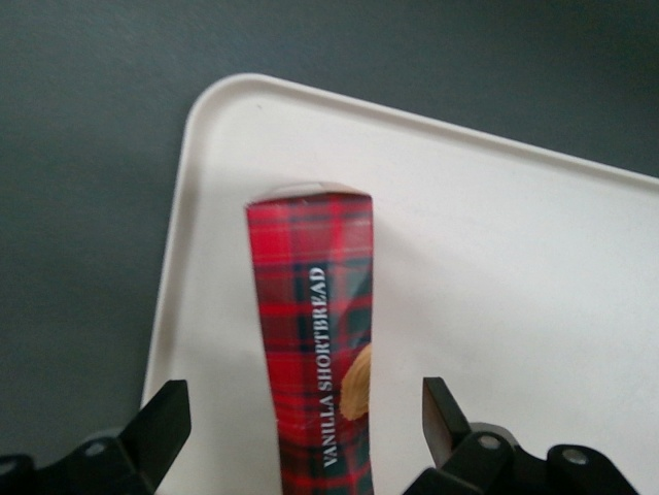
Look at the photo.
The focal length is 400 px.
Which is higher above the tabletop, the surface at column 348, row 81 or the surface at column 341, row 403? The surface at column 341, row 403
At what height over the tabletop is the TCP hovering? 7.4 cm
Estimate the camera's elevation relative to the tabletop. 22.6 cm
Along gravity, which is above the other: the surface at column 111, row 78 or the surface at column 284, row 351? The surface at column 284, row 351
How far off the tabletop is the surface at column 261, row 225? 10.4 cm
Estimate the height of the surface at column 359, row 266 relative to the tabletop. 10.1 cm
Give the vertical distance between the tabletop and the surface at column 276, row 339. 10.4 cm
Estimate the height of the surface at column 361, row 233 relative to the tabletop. 9.9 cm
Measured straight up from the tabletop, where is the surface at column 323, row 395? 10.7 cm
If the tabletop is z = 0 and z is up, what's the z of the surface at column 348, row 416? 10.5 cm
